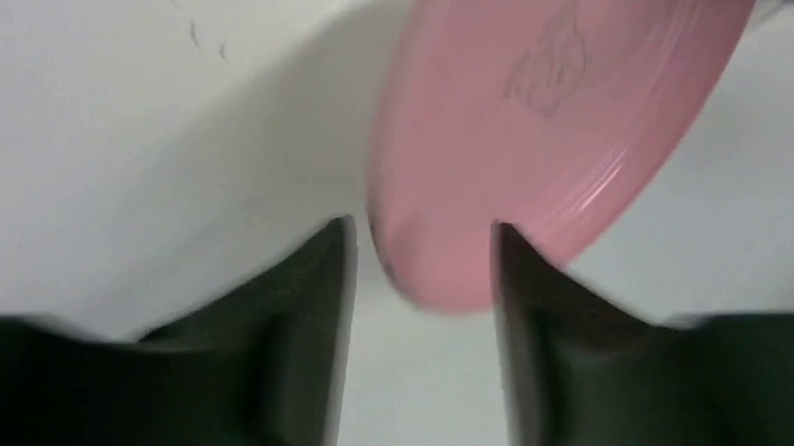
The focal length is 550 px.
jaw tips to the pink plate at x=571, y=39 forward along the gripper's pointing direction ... 9 cm
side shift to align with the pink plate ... right: 5 cm
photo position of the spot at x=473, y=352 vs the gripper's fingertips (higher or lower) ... lower
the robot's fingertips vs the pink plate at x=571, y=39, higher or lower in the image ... lower
